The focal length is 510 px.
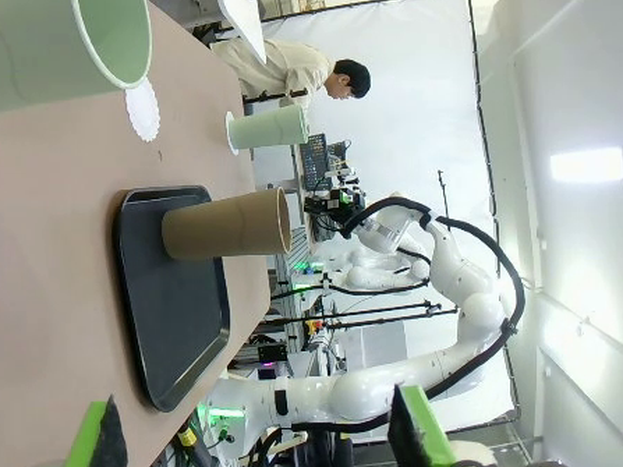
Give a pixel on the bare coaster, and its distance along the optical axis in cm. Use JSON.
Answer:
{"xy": [142, 109], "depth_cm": 61.8}

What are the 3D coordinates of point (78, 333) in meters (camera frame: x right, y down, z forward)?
(-0.208, 0.091, 0.414)

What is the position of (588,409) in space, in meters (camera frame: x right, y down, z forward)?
(1.972, 1.216, 3.048)

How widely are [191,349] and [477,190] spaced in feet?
11.367

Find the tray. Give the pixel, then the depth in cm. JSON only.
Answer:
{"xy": [174, 293], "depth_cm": 64.9}

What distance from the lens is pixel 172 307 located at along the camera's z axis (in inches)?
24.75

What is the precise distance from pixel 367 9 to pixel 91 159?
11.090 ft

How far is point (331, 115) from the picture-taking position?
3.593 meters

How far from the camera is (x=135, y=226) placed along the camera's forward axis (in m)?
0.554

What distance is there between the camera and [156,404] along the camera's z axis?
1.705 feet

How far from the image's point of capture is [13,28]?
19.0 cm

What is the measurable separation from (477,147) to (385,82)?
861 mm

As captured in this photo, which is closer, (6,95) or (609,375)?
(6,95)

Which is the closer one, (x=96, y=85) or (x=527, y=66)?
(x=96, y=85)

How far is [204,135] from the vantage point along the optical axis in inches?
34.73

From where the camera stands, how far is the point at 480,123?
3.654 meters

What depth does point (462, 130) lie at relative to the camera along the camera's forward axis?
3.658m

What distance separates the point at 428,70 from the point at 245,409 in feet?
10.233

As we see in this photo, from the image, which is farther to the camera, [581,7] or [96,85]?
[581,7]
